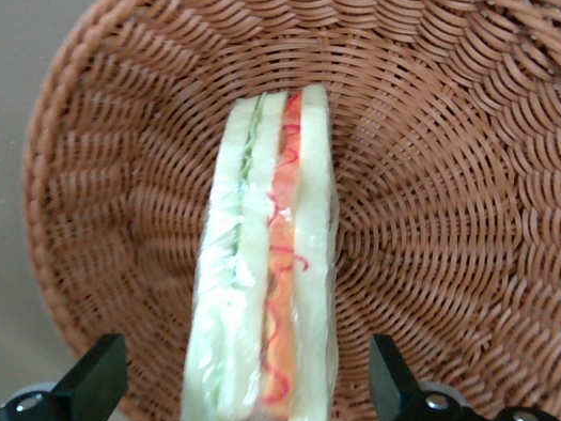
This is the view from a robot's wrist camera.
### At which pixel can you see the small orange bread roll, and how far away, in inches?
I can't tell, because I don't see any small orange bread roll.

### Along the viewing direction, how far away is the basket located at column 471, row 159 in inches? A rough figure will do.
Approx. 8in

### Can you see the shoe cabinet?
Nope

